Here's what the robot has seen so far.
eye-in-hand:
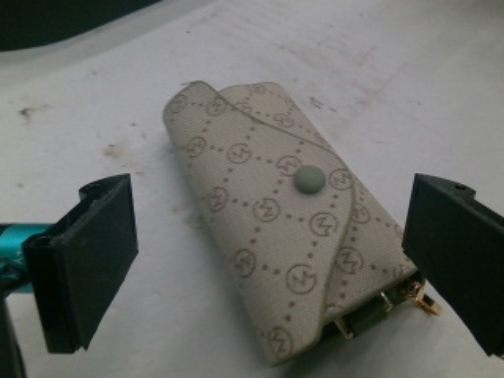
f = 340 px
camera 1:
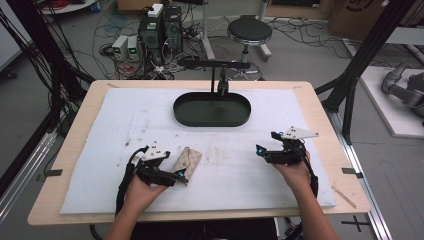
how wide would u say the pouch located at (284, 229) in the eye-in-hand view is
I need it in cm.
5.2 centimetres
